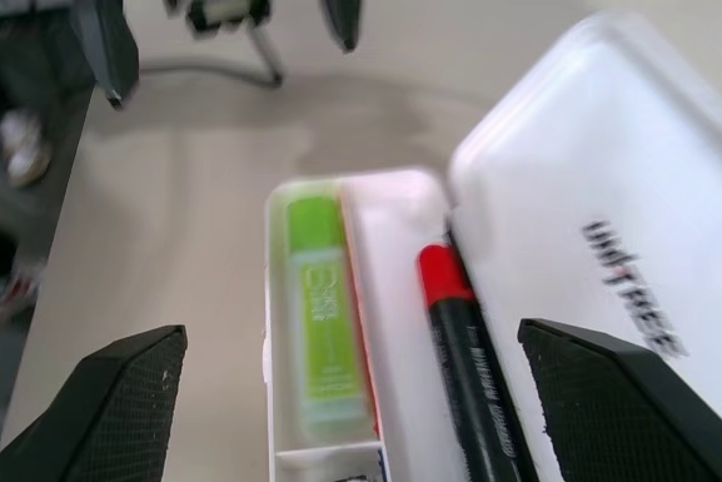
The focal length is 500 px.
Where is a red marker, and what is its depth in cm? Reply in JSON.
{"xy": [481, 427], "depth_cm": 17.1}
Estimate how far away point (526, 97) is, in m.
0.213
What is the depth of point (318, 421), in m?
0.186
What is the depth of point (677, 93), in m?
0.157
